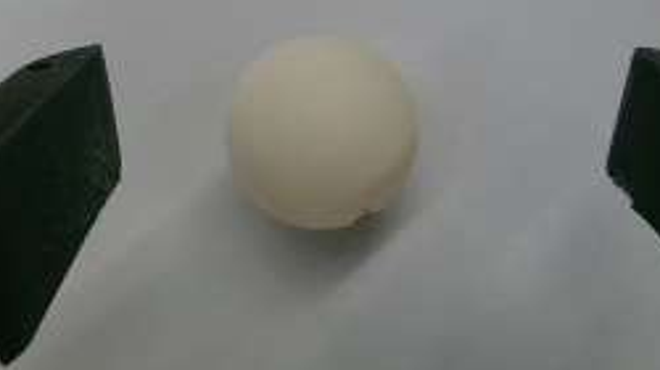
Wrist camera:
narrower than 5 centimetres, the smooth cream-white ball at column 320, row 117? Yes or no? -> Yes.
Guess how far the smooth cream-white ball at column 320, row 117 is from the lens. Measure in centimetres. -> ~10.5 centimetres.
